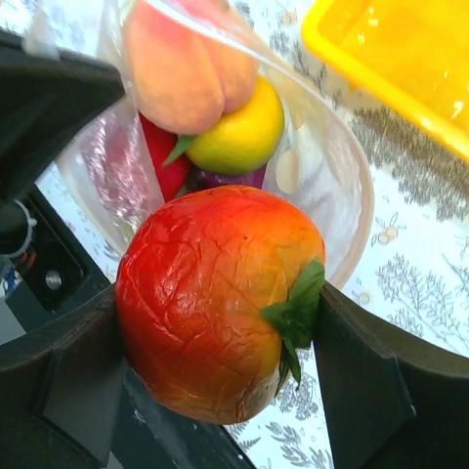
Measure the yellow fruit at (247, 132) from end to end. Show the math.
Physical span ≈ 5.7 cm
Edges: (209, 171), (280, 101)
Apparent span = √((280 - 209)² + (171 - 101)²) = 100 px
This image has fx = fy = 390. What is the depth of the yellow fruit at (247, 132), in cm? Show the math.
Distance from the camera = focal length · physical span / apparent span = 390 · 5.7 / 100 = 22.2 cm
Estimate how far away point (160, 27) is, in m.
0.17
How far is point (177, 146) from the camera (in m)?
0.21
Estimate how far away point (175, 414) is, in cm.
37.6
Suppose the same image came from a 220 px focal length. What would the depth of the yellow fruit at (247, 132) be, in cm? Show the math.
Distance from the camera = focal length · physical span / apparent span = 220 · 5.7 / 100 = 12.5 cm
